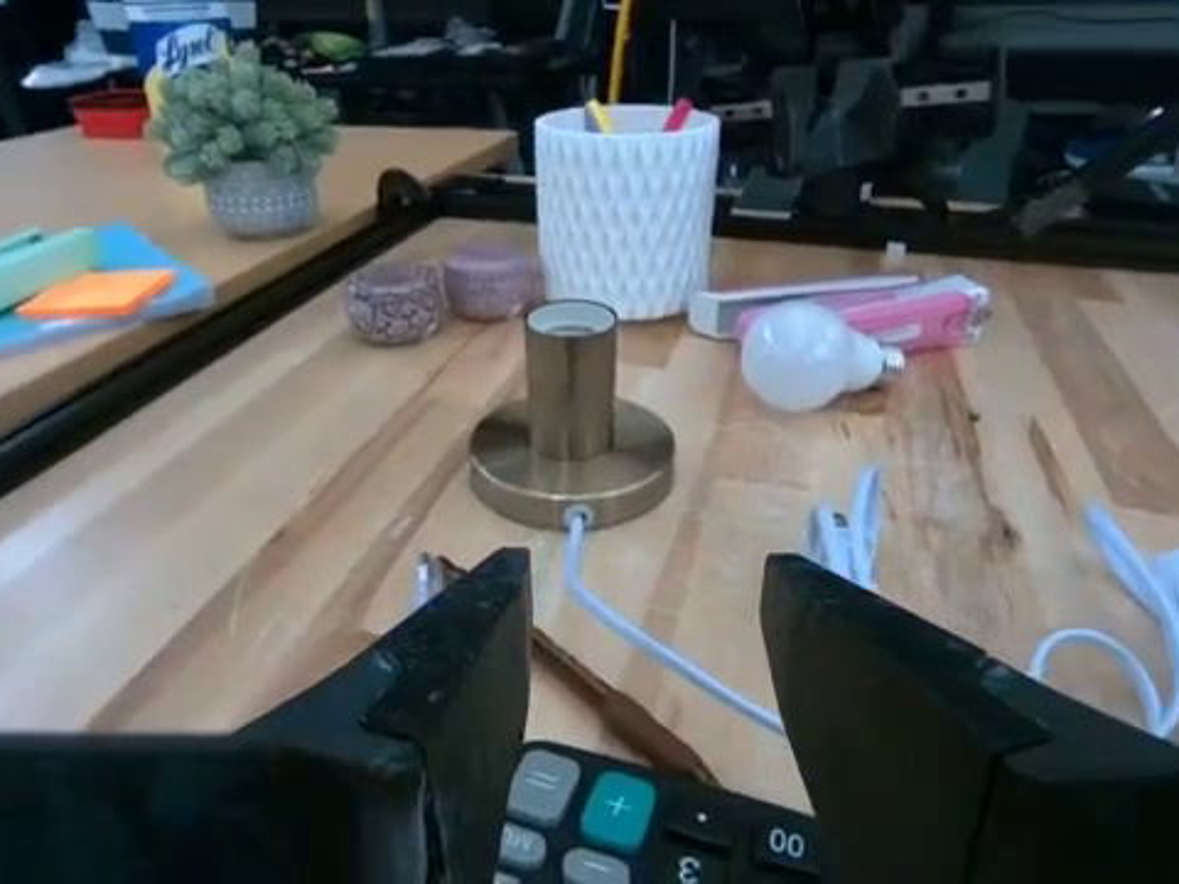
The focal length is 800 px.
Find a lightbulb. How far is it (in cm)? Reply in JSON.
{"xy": [809, 359], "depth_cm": 40.4}
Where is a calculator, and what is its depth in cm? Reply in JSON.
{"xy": [612, 823], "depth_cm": 20.7}
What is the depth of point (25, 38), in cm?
364.5
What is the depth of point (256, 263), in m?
0.643
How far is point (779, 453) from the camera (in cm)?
39.3
